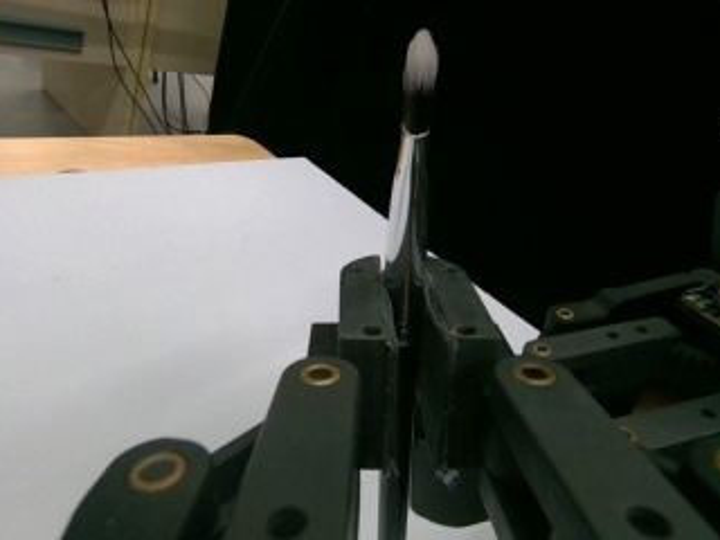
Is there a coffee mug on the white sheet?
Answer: No, there isn't.
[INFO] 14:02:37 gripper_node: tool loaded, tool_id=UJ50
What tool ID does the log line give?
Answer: UJ50
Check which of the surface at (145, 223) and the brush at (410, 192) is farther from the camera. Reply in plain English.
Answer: Between the brush at (410, 192) and the surface at (145, 223), the one that lies farther from the camera is the surface at (145, 223).
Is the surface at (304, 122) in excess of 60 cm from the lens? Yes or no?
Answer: yes
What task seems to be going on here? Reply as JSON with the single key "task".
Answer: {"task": "holding a brush over a white sheet, possibly to paint"}
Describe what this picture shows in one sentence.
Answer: A black robot gripper holds an upright paintbrush with a pale tip and a shiny metal collar, above a table covered with a white sheet.
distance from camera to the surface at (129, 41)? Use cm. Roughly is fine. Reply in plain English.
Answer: From the lens, the surface at (129, 41) is about 140 cm away.
